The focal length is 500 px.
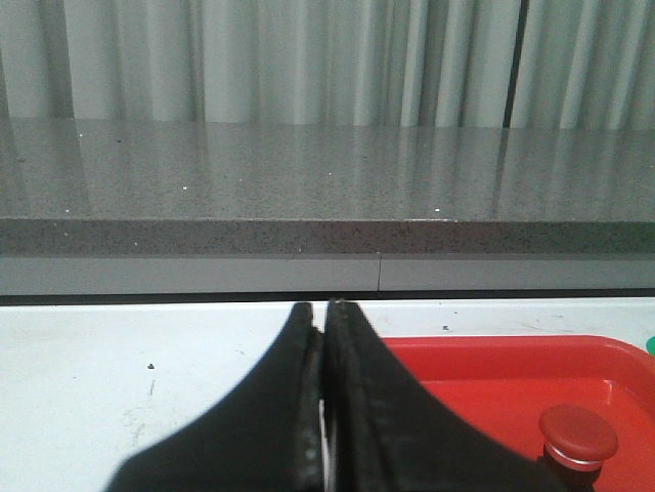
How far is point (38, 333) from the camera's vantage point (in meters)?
0.481

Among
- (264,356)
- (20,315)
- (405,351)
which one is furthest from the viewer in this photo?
(20,315)

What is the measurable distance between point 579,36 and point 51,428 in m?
1.049

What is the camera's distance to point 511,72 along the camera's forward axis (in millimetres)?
1024

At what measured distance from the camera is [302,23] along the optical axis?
0.933 meters

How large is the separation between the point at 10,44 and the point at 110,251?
2.173ft

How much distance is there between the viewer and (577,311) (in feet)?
1.792

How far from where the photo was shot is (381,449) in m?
0.065

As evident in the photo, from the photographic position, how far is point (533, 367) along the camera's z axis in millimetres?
424

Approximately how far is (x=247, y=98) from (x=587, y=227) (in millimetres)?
682

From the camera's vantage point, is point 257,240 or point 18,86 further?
point 18,86

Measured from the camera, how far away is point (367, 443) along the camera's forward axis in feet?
0.229

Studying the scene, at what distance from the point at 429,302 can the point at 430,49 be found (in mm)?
622

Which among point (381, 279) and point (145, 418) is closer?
point (145, 418)

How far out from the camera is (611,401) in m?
0.401

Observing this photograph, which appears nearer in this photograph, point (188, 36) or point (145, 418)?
point (145, 418)

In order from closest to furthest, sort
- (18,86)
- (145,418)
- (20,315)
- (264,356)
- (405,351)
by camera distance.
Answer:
(264,356) → (145,418) → (405,351) → (20,315) → (18,86)

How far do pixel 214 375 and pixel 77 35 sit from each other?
0.791 m

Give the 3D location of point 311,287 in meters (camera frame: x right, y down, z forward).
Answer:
(-0.019, 0.072, 0.559)

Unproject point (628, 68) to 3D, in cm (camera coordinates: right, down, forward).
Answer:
(59.2, -30.5, 99.6)

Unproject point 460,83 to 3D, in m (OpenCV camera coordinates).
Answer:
(0.266, -0.281, 1.017)

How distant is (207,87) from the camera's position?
98.0 cm

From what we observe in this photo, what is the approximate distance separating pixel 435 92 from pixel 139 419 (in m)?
0.850
